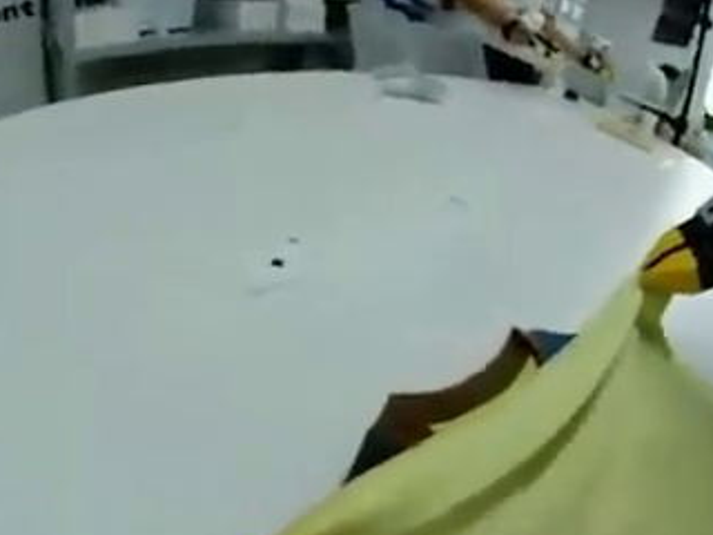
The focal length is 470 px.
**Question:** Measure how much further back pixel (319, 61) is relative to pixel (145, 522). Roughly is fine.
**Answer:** around 268 centimetres

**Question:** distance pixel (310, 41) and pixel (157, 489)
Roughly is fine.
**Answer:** around 235 centimetres

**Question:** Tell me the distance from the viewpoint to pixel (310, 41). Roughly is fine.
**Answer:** around 217 centimetres

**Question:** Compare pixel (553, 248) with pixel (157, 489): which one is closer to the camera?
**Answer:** pixel (157, 489)

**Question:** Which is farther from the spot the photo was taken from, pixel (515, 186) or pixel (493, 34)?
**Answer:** pixel (493, 34)

